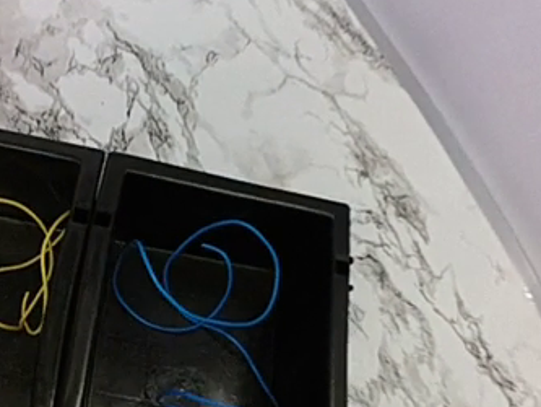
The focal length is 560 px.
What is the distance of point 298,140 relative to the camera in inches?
15.28

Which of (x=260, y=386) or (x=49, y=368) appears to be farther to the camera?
(x=260, y=386)

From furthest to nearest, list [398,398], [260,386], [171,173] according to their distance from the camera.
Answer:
[398,398] > [260,386] > [171,173]

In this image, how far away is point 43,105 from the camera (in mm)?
335

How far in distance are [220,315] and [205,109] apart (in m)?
0.142

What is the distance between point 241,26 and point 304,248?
0.210 meters

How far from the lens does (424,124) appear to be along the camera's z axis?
0.438 m

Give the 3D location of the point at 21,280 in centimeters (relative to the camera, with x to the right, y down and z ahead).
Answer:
(-13.3, 4.2, 28.0)

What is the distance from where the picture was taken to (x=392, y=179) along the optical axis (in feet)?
1.311

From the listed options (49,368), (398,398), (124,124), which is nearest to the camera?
(49,368)

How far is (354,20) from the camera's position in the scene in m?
0.469

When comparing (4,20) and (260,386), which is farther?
(4,20)

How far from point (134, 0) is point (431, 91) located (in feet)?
0.836

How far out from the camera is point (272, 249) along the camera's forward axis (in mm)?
290

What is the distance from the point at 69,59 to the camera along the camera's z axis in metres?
0.356

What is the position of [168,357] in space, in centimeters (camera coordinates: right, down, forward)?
(-5.5, 8.2, 29.0)

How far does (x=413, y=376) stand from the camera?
33.5 centimetres

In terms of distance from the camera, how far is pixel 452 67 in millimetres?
440

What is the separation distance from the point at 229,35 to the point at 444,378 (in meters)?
0.290

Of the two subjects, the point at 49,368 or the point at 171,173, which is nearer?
the point at 49,368

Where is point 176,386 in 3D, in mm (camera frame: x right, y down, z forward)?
(-50, 97, 285)

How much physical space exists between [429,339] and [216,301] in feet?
0.470
